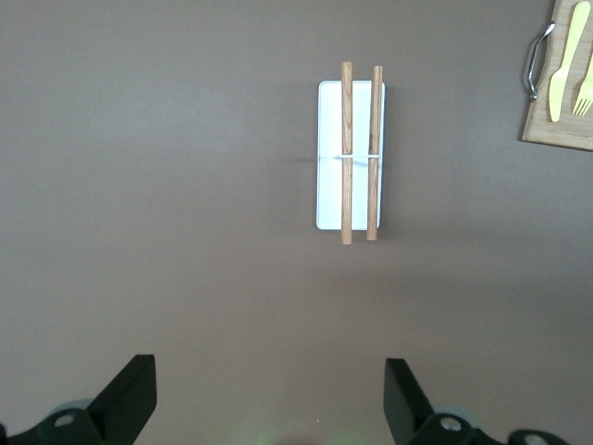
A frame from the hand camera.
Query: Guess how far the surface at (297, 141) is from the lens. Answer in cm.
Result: about 65.3 centimetres
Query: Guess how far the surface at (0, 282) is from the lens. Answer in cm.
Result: about 71.0 centimetres
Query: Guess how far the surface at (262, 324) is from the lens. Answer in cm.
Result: about 70.3 centimetres
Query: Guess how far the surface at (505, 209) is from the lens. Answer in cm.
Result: about 65.6 centimetres
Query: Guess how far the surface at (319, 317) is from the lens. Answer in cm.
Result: about 69.7 centimetres
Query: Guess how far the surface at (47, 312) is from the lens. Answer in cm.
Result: about 71.5 centimetres
